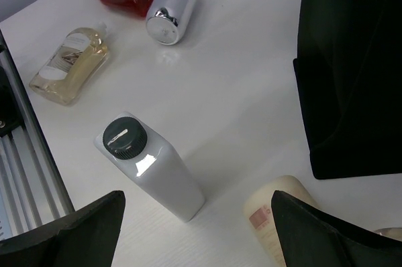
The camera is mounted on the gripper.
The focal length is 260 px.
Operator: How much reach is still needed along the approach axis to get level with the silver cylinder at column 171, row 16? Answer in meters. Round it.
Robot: 0.41 m.
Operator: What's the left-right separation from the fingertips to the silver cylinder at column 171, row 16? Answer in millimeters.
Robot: 47 mm left.
